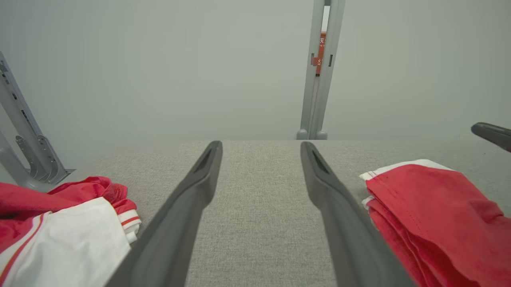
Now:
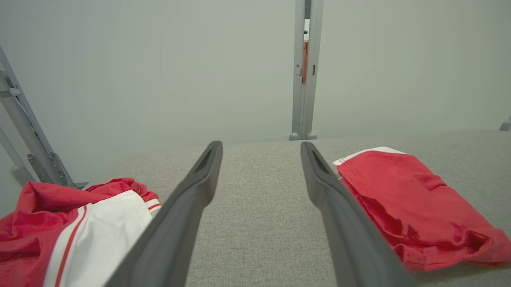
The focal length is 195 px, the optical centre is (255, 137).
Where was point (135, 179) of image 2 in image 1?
[116, 178]
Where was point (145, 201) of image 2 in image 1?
[118, 213]
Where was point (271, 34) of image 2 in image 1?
[285, 16]
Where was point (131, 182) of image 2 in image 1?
[107, 184]
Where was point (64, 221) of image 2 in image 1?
[15, 233]
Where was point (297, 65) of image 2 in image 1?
[312, 54]
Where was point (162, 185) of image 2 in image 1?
[147, 188]
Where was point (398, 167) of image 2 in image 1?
[445, 188]
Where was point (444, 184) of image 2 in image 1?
[501, 214]
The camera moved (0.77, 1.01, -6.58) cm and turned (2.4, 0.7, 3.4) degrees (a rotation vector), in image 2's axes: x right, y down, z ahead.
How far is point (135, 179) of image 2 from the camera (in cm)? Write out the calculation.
Match in image 1: (116, 178)
Lens distortion: small
With the camera's turn undone = (116, 178) rotated by (-2.4, -0.7, -3.4) degrees = (114, 195)
Disparity in x = 114 - 135 = -21 px
Pixels from centre = 114 - 255 = -141 px
Depth = (focal length * move right - pixels from centre * move ahead) / disparity = (195 * 0.77 - (-141) * (-6.58)) / (-21) = (150.15 - 927.78) / (-21) = -777.63 / (-21) = 37.0 cm
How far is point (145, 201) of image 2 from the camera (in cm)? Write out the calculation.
Match in image 1: (118, 213)
Lens distortion: small
With the camera's turn undone = (118, 213) rotated by (-2.4, -0.7, -3.4) degrees = (117, 232)
Disparity in y = 232 - 201 = 31 px
Pixels from centre = 232 - 137 = 95 px
Depth = (focal length * move down - pixels from centre * move ahead) / disparity = (195 * 1.01 - 95 * (-6.58)) / 31 = (196.95 - (-625.1)) / 31 = 822.05 / 31 = 26.5 cm
